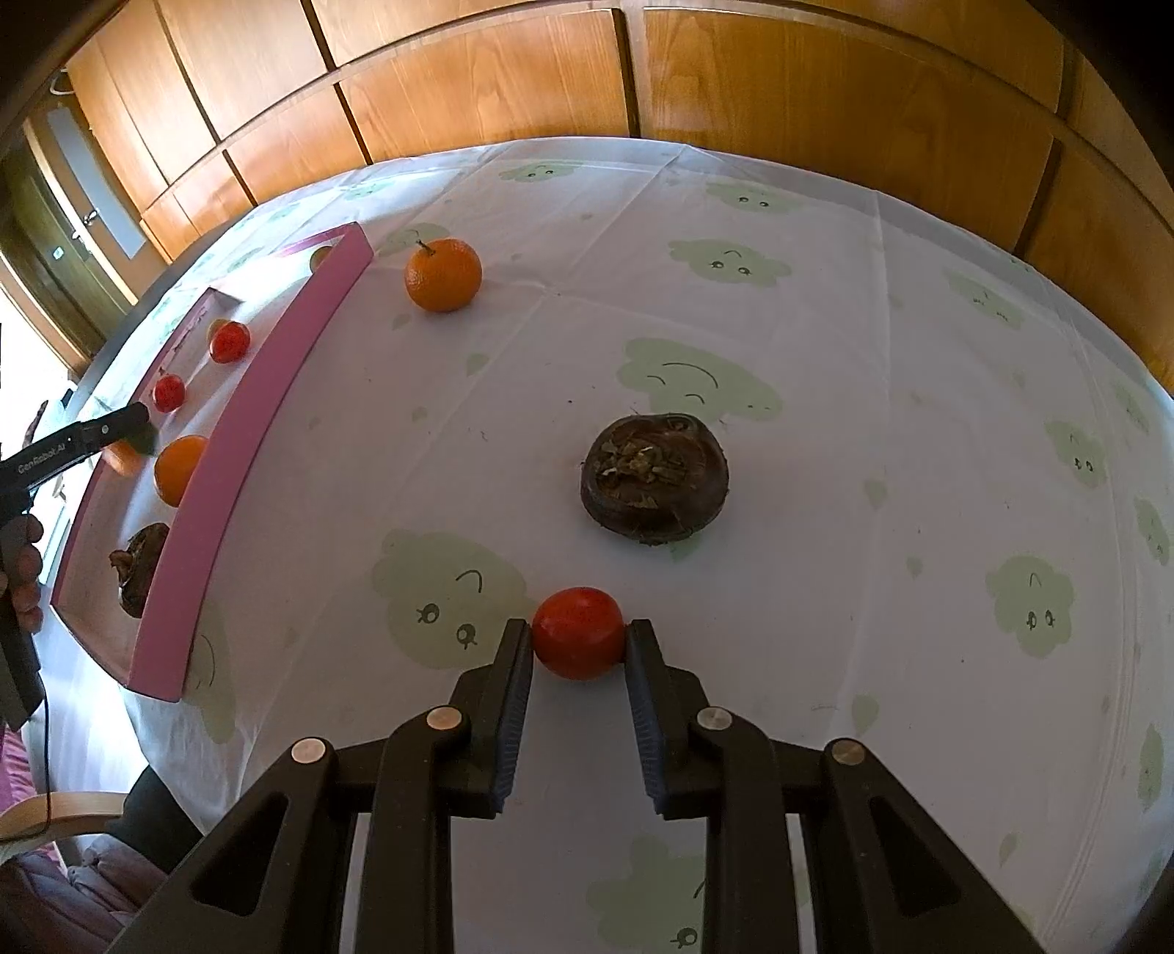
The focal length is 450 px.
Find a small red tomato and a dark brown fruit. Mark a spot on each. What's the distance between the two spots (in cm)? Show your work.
Small red tomato: pixel (577, 627), depth ≈ 11.5 cm
Dark brown fruit: pixel (654, 481), depth ≈ 12.8 cm
Difference in the image plane ≈ 4.5 cm
Depth difference = 12.8 - 11.5 = 1.3 cm
Distance = sqrt(difference in the image plane^2 + depth difference^2) = sqrt(4.5^2 + 1.3^2) = 4.7 cm
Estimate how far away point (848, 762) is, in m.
0.062
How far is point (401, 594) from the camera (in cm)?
14.5
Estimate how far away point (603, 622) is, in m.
0.117
